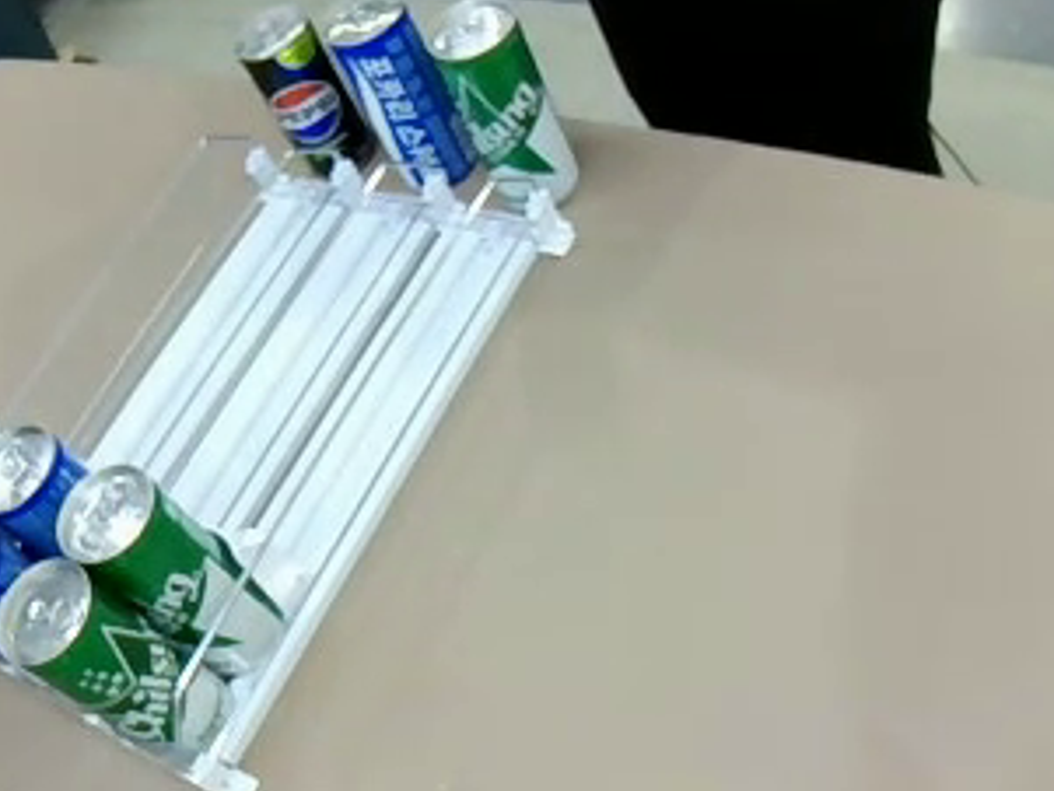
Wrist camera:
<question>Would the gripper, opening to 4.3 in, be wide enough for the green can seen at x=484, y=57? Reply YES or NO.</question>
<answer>YES</answer>
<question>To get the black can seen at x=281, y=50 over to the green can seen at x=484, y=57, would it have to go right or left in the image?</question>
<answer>right</answer>
